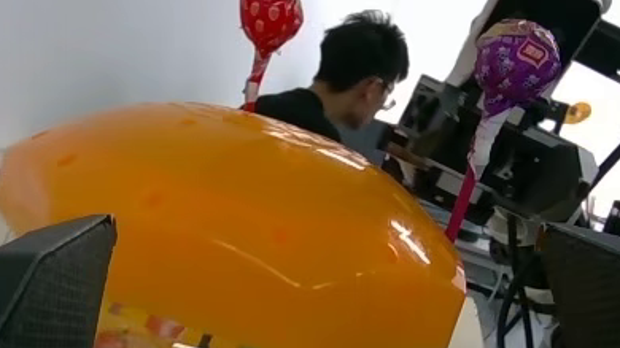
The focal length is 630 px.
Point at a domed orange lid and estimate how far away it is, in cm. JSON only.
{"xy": [263, 235], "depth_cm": 14.1}
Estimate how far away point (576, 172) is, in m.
0.241
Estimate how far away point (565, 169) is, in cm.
24.3
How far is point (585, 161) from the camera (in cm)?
24.5
